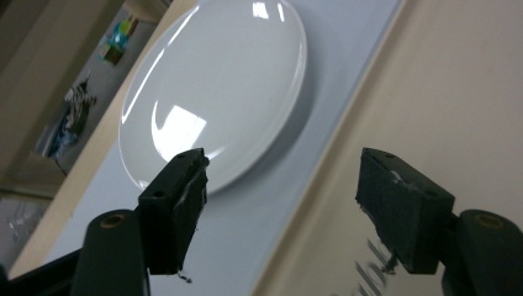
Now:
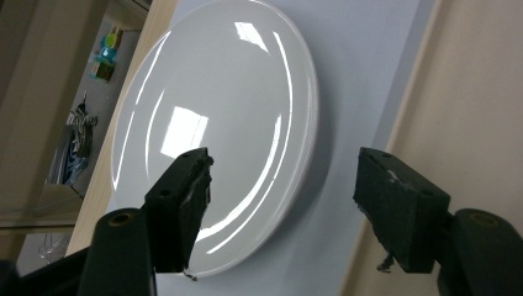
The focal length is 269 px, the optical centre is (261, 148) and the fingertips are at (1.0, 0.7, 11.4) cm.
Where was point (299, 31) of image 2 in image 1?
[299, 17]
